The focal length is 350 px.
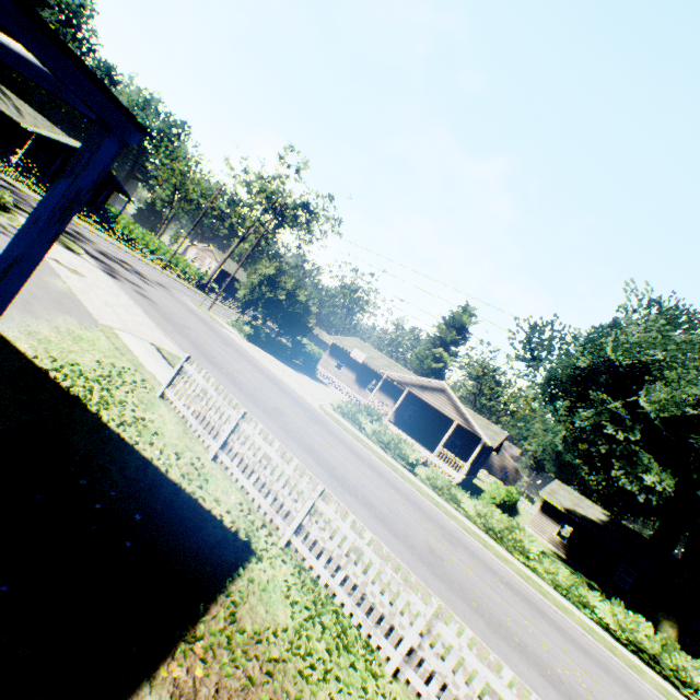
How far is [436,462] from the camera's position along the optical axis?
28656 mm

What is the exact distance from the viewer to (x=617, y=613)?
52.0ft

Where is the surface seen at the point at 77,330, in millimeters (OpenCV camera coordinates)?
(-7352, -516, 9430)

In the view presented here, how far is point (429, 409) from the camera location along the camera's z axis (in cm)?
3506

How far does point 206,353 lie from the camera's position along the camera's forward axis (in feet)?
53.3

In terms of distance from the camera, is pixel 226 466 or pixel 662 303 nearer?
pixel 226 466

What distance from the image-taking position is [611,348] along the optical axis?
18.3 m

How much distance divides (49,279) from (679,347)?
2953cm

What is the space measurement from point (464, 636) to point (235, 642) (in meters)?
3.18

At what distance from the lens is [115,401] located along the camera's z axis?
7215mm

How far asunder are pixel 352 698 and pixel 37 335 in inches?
360

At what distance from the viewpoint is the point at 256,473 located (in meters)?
7.18

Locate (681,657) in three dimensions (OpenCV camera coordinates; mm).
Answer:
(13989, 12975, 14750)

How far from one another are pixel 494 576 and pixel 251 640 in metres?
12.0

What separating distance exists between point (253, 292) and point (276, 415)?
19151mm

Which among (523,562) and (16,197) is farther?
(16,197)

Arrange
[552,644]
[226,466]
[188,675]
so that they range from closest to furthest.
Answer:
[188,675], [226,466], [552,644]

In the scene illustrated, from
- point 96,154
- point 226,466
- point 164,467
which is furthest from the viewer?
point 226,466

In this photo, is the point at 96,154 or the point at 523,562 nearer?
the point at 96,154

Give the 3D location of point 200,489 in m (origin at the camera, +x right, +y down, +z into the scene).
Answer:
(-2.75, 2.57, 6.44)

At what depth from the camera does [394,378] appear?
32.2 m

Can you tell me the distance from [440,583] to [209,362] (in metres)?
11.8

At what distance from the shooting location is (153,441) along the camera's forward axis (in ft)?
22.1
